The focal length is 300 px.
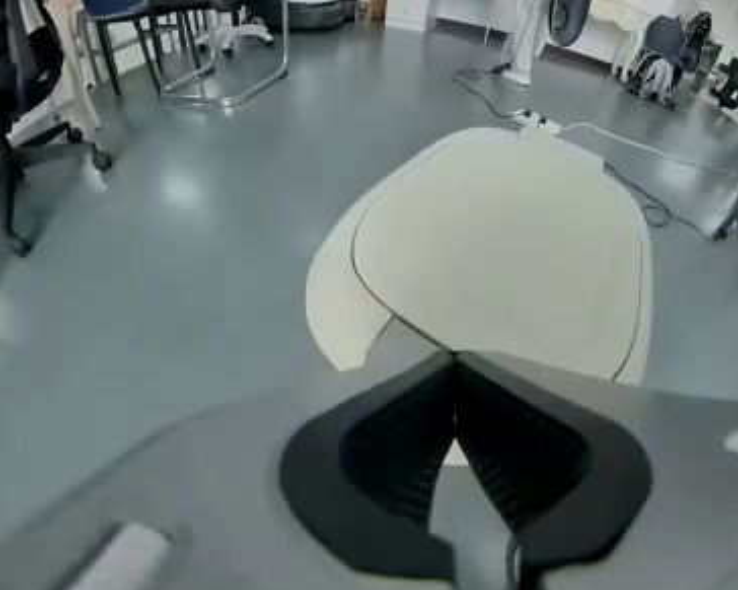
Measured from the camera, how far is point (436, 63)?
155.8 centimetres

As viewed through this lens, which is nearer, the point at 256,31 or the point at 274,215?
the point at 274,215

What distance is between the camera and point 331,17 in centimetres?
190.0

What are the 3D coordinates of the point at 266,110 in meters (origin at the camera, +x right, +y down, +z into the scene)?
(-0.458, -0.721, 1.120)

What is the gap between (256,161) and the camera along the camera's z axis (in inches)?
36.14

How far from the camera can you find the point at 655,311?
0.583m

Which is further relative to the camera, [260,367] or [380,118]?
[380,118]

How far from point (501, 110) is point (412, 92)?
0.458 meters

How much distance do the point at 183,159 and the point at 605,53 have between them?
3.894 m

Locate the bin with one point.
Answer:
[503, 248]

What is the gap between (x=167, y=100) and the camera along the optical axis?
1202mm

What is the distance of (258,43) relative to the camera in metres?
1.733

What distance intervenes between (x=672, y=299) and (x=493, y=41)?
119.38 inches

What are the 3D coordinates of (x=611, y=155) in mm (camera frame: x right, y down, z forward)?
(1070, -576, 985)

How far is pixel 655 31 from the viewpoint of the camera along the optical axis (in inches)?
54.22

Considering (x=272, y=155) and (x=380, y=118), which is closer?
(x=272, y=155)

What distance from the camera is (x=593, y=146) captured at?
1.015 meters

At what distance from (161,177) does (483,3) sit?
135.23 inches
